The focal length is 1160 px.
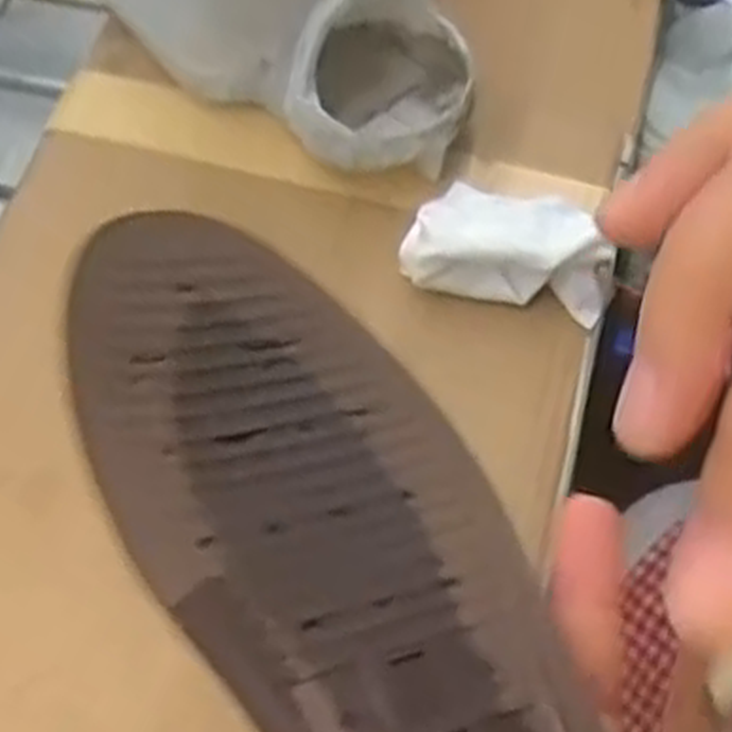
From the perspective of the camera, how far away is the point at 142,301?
0.27 metres

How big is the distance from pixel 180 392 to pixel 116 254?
3.7cm

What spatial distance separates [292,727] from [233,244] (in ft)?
0.39

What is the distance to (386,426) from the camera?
26.5 centimetres

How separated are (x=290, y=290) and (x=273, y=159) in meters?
0.21

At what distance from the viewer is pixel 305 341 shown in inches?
10.89

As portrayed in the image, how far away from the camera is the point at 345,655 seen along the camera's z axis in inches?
9.06

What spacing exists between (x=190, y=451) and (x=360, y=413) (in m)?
0.04

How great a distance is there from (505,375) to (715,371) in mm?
262

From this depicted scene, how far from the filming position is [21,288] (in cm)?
48.7

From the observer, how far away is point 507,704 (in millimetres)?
230

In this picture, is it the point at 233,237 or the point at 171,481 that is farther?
the point at 233,237

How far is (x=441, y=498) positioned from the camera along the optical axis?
25.7 centimetres

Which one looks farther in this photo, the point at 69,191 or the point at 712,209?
the point at 69,191

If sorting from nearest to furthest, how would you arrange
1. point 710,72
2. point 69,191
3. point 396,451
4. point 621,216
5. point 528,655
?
point 621,216 → point 528,655 → point 396,451 → point 69,191 → point 710,72

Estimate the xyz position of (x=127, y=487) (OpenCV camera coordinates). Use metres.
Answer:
(-0.048, 0.025, 0.240)

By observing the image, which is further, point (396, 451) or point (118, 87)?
point (118, 87)

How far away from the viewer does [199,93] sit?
0.49m

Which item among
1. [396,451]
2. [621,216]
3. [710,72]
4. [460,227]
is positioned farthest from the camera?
[710,72]

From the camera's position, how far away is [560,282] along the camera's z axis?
1.436 ft

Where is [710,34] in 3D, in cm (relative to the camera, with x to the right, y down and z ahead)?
(18.4, -17.7, 62.1)

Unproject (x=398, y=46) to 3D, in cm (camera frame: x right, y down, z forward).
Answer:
(1.4, -13.2, 48.8)

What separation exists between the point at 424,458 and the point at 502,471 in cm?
15.8
